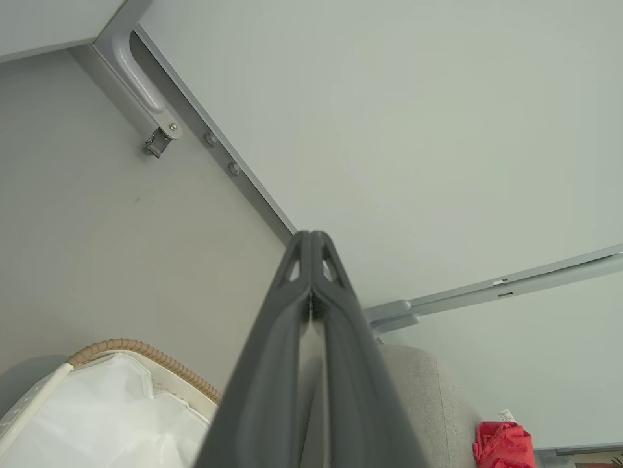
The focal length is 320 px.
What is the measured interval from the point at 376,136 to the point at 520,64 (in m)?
0.288

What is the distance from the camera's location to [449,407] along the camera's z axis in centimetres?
60.7

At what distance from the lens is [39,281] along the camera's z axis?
1.403 ft

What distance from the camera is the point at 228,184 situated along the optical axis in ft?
2.909

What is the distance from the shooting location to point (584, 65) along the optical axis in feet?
1.801

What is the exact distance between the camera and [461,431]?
1.909ft

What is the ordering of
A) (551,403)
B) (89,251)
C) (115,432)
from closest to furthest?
(115,432)
(89,251)
(551,403)

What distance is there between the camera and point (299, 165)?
802 millimetres

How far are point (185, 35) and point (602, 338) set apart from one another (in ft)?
4.520

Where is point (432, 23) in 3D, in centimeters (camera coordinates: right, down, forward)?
(21.6, -37.6, 57.3)

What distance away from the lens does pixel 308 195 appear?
845 millimetres

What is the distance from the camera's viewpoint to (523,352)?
39.78 inches

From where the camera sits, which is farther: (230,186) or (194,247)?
(230,186)

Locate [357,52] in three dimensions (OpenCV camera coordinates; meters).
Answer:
(0.090, -0.360, 0.638)

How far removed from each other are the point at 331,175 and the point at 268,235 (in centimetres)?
28.0

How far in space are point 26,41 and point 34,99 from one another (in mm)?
115

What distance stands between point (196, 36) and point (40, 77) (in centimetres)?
31.4

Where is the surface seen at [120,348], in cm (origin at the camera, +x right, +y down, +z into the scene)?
(-21.3, 12.7, 33.5)

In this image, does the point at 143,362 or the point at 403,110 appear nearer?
the point at 143,362

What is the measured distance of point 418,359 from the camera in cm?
69.4

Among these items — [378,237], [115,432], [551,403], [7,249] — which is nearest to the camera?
[115,432]

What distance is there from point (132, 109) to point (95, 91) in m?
0.075
